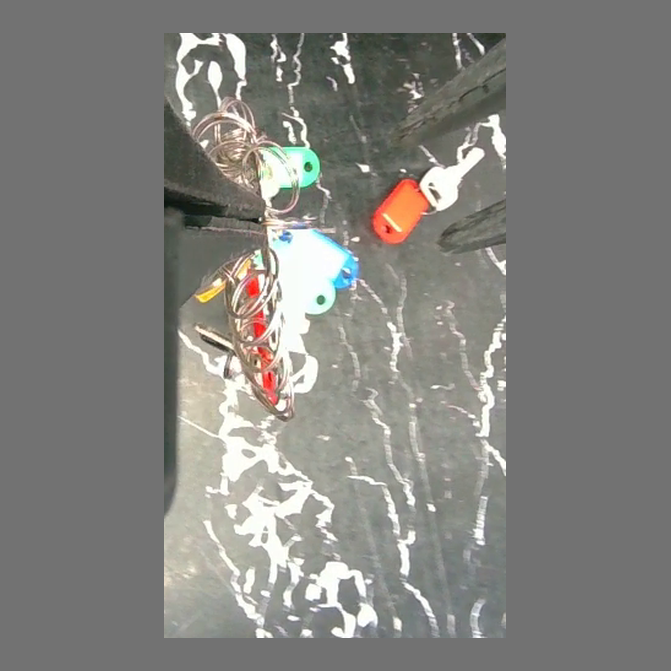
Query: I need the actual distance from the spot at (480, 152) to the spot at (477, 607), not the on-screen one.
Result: Close to 10.7 inches.
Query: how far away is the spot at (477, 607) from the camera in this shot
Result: About 13.3 inches from the camera.
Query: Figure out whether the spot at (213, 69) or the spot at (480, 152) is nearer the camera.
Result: The spot at (213, 69) is nearer.
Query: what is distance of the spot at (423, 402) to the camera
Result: The camera is 12.6 inches from the spot at (423, 402).
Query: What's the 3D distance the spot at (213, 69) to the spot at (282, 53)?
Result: My estimate is 1.6 inches.
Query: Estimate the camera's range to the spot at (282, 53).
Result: 11.2 inches.
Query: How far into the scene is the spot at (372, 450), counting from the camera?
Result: That's 12.3 inches.
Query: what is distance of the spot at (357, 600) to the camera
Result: Approximately 12.3 inches.
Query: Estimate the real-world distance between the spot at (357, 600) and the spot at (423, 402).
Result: ~4.4 inches
